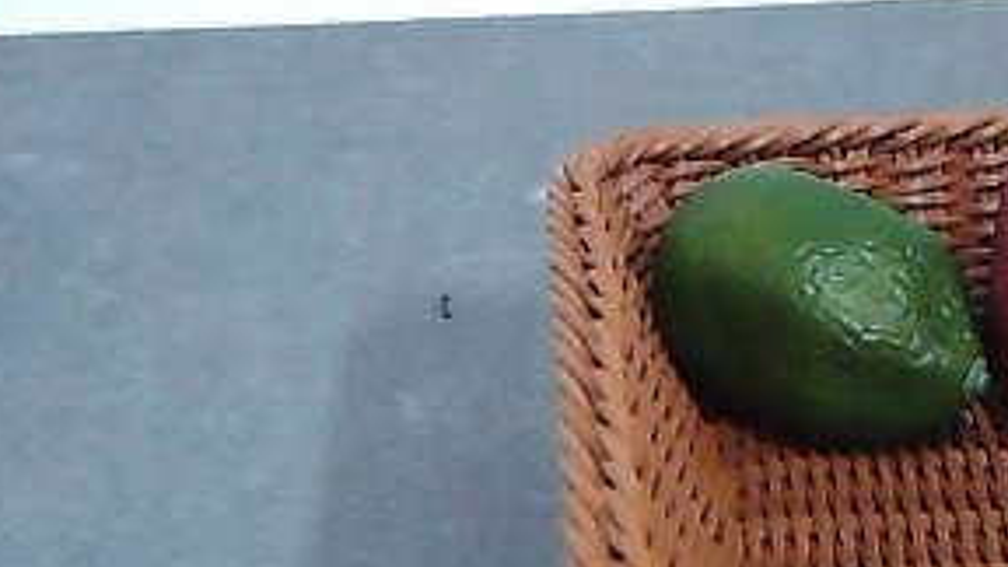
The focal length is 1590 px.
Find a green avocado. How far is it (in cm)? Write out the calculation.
Location: (813, 316)
Edge pixels: (660, 241), (980, 391)
Size in pixels = √((980 - 660)² + (391 - 241)²) = 353 px
Actual size ≈ 8.2 cm
Distance from the camera = focal length · actual size / size in pixels = 1590 · 8.2 / 353 = 36.9 cm
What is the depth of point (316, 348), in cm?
44.7
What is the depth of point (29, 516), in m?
0.379
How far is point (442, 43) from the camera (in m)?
0.680
